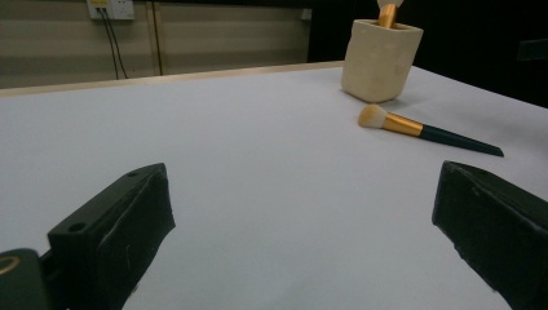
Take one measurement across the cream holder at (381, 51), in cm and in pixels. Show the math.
Physical span ~ 9.5 cm
Edges: (347, 53), (408, 69)
Span in the image = sqrt((408 - 347)**2 + (69 - 53)**2) = 63 px
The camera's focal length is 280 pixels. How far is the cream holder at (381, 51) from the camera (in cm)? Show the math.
Depth = focal length * physical span / span in the image = 280 * 9.5 / 63 = 42.2 cm
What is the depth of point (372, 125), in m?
0.360
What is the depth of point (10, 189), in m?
0.215
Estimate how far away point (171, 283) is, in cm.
16.4
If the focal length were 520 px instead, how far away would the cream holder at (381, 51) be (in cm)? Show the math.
Depth = focal length * physical span / span in the image = 520 * 9.5 / 63 = 78.4 cm
